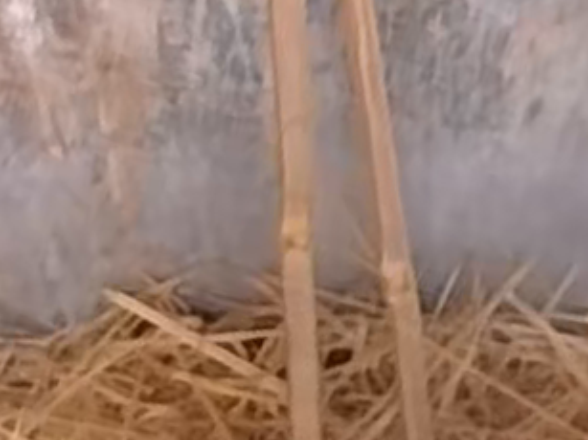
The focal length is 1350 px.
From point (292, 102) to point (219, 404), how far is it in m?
0.284

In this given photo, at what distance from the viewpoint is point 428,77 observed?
0.811m

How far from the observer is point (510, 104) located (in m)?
0.826

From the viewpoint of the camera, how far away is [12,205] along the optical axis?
0.925m

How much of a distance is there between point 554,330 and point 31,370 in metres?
0.388

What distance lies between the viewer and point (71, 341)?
1.015 meters

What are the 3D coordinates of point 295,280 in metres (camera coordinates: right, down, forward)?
(0.001, 0.034, 0.777)

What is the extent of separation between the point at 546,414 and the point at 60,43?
1.322ft

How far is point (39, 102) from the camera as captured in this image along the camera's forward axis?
841 mm

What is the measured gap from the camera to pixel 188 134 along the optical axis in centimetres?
86.0

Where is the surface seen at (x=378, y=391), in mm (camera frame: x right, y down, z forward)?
(57, 116, 920)

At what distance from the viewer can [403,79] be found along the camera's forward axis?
810 millimetres

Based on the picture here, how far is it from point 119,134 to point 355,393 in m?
0.239

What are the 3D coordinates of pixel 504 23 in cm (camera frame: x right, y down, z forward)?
(12.2, -11.4, 77.4)

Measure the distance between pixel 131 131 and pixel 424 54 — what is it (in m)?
0.196

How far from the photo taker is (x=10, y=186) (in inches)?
35.82

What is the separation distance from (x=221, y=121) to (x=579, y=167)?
0.765 feet

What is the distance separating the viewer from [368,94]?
728 mm
